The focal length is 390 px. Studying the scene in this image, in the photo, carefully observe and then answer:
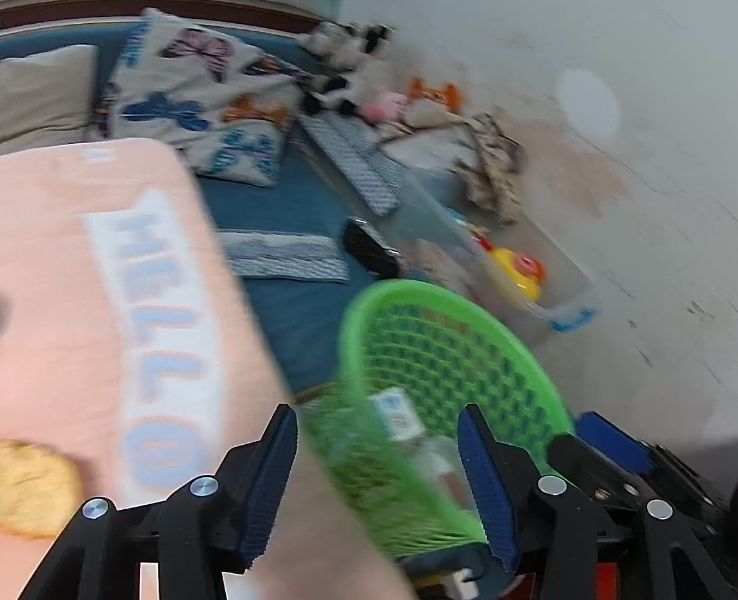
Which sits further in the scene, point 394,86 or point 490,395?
point 394,86

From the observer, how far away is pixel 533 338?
0.927 metres

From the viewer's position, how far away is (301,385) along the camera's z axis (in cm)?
62.2

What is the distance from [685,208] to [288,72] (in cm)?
114.1

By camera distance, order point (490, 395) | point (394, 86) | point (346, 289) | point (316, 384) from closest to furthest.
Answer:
point (490, 395), point (316, 384), point (346, 289), point (394, 86)

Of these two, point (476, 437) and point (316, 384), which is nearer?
point (476, 437)

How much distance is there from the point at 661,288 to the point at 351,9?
145.8cm

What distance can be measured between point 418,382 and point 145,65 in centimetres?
102.6

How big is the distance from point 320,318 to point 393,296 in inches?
15.91

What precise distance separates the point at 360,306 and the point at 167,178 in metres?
0.277

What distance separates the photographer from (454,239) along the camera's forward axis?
28.23 inches

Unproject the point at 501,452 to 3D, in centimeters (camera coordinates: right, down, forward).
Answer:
(3.5, 4.0, 9.2)

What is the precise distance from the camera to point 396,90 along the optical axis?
42.85 inches

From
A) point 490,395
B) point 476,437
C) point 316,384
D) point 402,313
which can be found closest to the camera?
point 476,437

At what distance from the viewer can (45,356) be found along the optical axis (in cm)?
20.1

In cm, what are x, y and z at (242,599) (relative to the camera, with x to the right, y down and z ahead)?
(-7.2, 16.7, 15.9)

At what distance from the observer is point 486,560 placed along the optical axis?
1.622 feet

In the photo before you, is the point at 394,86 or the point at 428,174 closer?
the point at 428,174

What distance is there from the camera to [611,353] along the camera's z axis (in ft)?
2.528

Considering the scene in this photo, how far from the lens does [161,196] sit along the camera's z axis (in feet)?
1.186

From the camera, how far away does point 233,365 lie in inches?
10.55

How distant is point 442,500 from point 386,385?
0.251m

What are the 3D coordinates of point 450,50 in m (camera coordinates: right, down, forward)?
(0.240, -0.753, 0.964)
